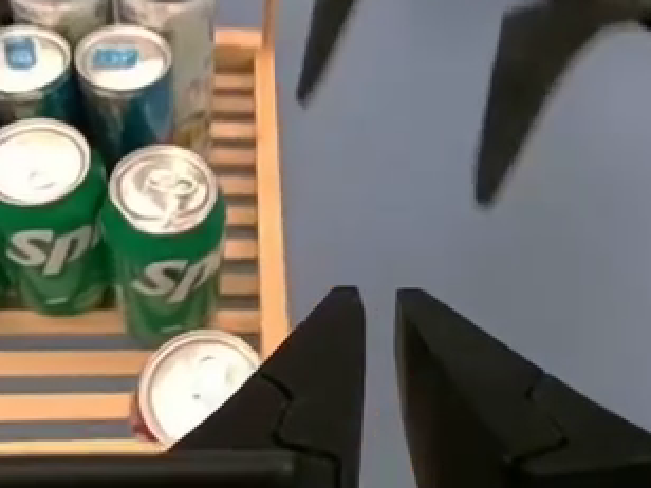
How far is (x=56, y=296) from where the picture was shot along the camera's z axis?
395mm

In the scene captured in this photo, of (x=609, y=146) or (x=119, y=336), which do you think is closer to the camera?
(x=119, y=336)

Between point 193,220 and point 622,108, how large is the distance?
457 mm

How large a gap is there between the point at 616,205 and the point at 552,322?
13.3 cm

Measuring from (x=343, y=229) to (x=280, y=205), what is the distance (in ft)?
0.17

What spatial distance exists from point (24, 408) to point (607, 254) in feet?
1.38

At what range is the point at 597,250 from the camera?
0.53m

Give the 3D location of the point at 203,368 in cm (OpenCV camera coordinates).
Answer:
(-5.4, 5.5, 30.7)

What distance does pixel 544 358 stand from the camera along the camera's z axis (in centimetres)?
47.0

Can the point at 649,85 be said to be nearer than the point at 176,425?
No

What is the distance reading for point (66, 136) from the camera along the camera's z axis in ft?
1.15

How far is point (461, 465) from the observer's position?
7.4 cm

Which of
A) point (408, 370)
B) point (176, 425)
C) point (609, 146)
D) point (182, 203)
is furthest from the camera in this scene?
point (609, 146)

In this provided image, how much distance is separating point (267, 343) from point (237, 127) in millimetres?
186

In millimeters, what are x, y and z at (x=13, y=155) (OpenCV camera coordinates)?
(-157, -45, 338)

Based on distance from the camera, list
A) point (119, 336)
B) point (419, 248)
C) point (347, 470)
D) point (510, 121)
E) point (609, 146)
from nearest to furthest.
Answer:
1. point (347, 470)
2. point (510, 121)
3. point (119, 336)
4. point (419, 248)
5. point (609, 146)

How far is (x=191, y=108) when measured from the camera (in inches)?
17.16

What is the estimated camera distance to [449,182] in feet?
1.78

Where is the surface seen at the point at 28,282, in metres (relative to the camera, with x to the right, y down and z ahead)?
(-0.165, 0.021, 0.379)

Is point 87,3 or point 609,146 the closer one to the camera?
point 87,3

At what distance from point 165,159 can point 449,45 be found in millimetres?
376

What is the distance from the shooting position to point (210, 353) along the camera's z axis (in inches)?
12.27

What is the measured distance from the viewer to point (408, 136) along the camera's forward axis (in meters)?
0.56
